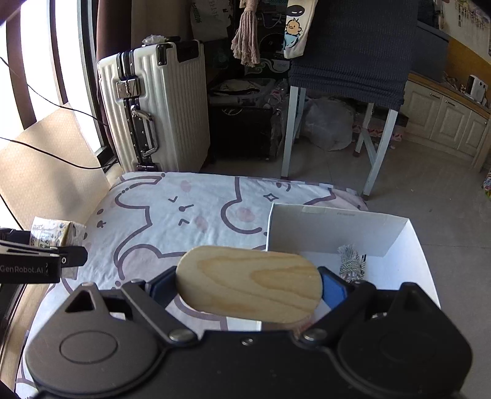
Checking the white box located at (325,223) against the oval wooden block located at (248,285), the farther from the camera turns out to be the white box.
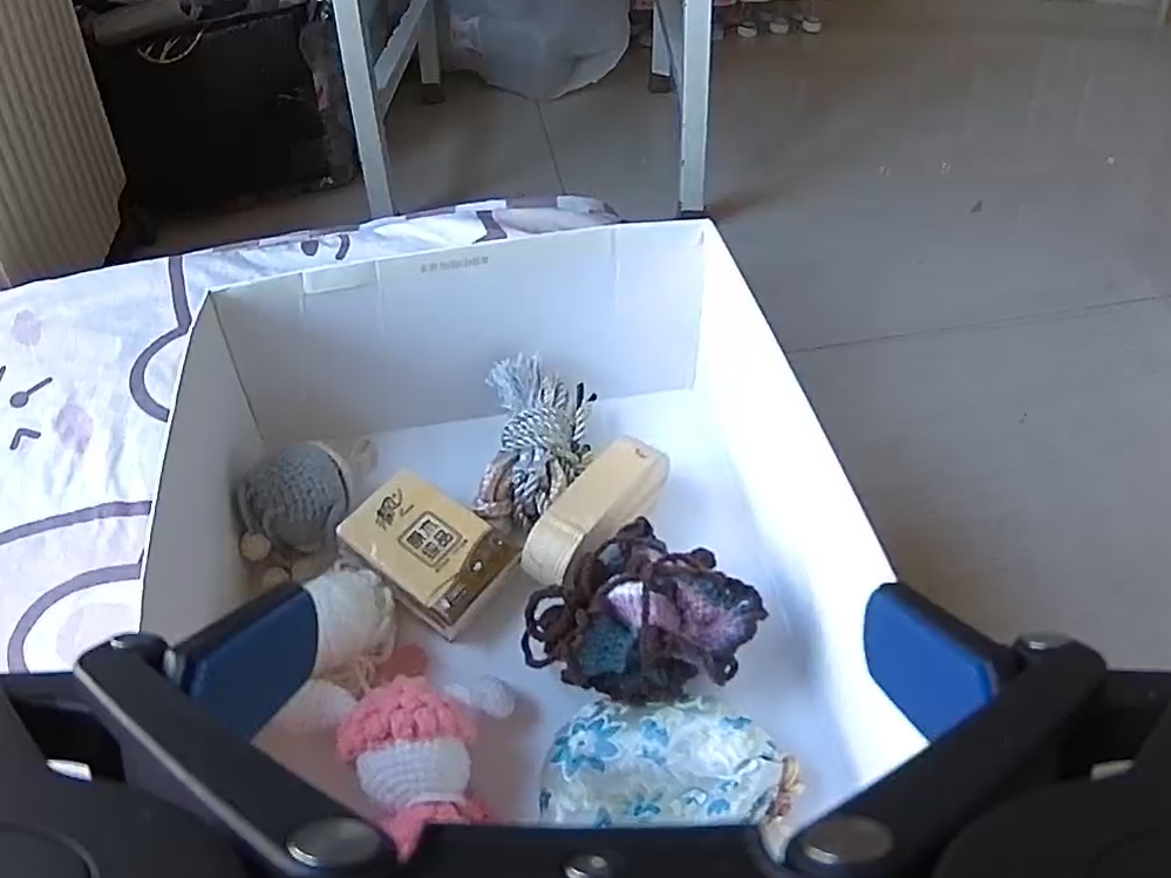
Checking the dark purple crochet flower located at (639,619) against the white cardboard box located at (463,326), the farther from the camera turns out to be the white cardboard box.
